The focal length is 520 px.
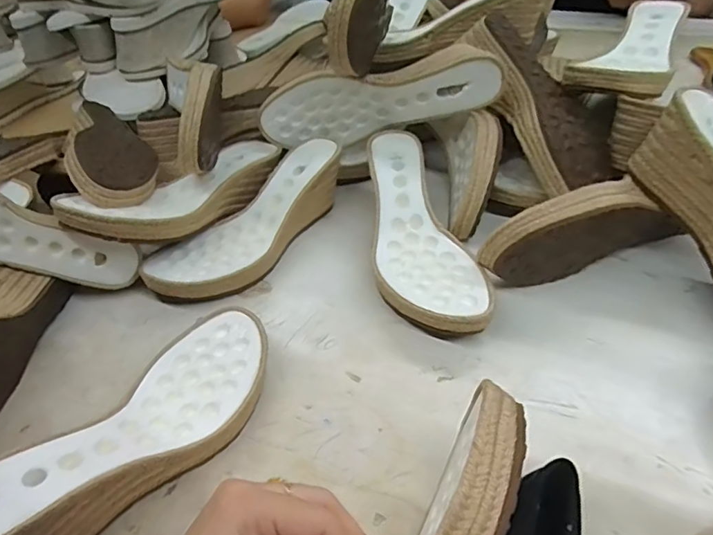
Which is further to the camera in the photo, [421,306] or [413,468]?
[421,306]

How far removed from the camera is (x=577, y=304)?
459 mm

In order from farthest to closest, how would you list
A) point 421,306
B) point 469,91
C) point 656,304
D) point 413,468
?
point 469,91, point 656,304, point 421,306, point 413,468

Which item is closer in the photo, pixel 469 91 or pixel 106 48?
pixel 469 91

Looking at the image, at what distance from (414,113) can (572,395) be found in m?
0.300

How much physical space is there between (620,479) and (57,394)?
391 mm

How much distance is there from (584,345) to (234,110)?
41.0 cm

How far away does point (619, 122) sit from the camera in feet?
1.724

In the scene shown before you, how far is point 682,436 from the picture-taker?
366 mm

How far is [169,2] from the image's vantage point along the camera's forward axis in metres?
0.620

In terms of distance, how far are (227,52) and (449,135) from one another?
40.8cm

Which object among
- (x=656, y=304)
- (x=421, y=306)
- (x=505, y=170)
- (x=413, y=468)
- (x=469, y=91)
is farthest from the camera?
(x=505, y=170)

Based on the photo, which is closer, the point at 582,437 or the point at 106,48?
the point at 582,437

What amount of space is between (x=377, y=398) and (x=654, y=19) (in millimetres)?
531

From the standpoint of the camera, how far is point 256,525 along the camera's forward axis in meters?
0.215

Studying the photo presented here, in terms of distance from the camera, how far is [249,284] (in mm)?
467

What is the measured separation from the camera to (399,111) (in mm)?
536

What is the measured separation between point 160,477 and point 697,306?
0.425 m

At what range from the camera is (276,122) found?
0.547 m

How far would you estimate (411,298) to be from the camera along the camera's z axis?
417 mm

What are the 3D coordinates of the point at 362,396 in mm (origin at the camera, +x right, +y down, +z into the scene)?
(2, 93, 376)

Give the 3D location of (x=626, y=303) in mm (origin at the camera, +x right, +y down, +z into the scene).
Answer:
(213, 29, 459)

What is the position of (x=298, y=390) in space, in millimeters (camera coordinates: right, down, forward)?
(-45, 91, 379)
